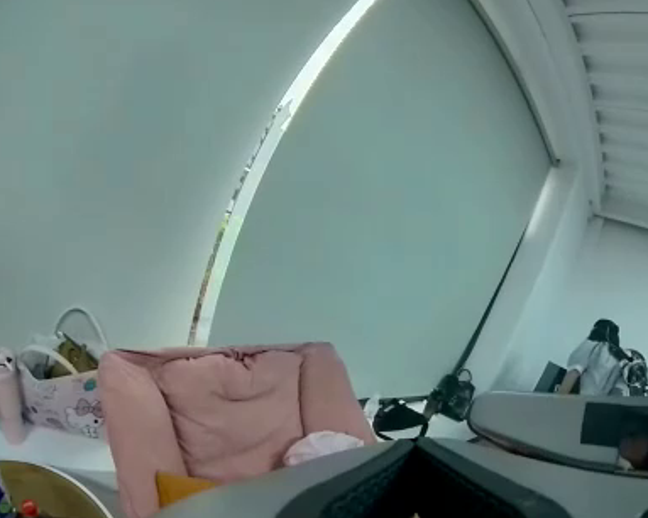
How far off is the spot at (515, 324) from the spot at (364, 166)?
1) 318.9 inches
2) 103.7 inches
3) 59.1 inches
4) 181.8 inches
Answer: 3
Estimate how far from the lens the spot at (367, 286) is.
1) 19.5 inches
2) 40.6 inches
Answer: 2
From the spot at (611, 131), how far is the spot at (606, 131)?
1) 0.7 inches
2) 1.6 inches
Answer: 2
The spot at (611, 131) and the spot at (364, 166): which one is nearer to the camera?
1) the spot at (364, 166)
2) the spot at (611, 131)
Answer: 1
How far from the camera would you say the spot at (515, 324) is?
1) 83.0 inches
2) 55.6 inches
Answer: 2
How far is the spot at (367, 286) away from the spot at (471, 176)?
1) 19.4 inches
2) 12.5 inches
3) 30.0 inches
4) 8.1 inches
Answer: 3
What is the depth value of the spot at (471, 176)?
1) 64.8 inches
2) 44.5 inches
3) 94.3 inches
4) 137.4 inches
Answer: 2
